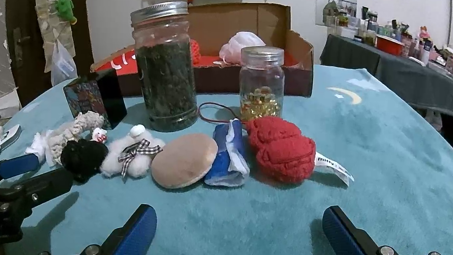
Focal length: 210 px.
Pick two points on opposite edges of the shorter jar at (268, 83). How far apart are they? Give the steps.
True size ≈ 4.2 cm
Opposite edges: (239, 83), (284, 83)
Size in the image = 284 - 239 = 45 px
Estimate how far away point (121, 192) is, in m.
0.14
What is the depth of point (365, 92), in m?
0.31
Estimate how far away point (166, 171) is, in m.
0.14
